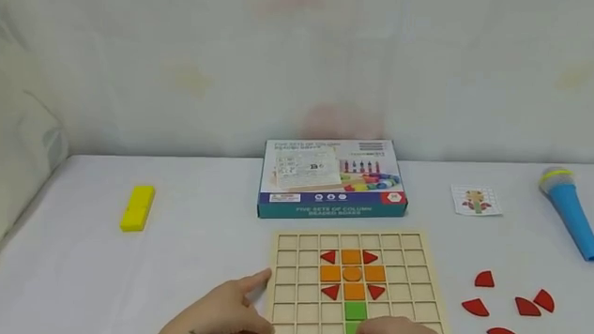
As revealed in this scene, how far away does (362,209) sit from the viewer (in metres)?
0.669

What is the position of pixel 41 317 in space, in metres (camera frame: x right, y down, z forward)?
(-0.319, 0.208, 0.570)

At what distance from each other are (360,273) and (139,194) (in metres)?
0.386

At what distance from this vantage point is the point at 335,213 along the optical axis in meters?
0.669

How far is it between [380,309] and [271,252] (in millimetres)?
173

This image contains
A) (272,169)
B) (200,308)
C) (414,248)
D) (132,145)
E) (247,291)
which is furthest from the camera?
(132,145)

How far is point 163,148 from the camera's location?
0.845 meters

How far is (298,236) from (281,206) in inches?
2.32

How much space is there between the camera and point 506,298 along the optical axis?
1.830 ft

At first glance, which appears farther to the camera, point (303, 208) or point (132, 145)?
point (132, 145)

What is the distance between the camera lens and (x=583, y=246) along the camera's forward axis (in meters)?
0.607

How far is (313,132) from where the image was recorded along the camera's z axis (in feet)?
2.606

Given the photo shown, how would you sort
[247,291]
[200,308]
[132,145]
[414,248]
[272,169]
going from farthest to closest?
[132,145]
[272,169]
[414,248]
[247,291]
[200,308]

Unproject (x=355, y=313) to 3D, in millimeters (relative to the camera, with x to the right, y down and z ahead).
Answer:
(74, 203, 549)

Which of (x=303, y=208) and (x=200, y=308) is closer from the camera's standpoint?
(x=200, y=308)

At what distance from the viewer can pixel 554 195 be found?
2.228 ft

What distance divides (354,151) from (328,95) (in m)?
0.118

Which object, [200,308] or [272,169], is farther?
[272,169]

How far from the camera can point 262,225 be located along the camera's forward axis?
0.664 metres

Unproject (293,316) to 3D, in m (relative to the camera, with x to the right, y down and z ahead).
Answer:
(-0.003, 0.205, 0.545)

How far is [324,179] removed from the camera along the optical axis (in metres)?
0.698

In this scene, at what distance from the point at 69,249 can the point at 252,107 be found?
36.3 cm

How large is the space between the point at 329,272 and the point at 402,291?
0.101 m
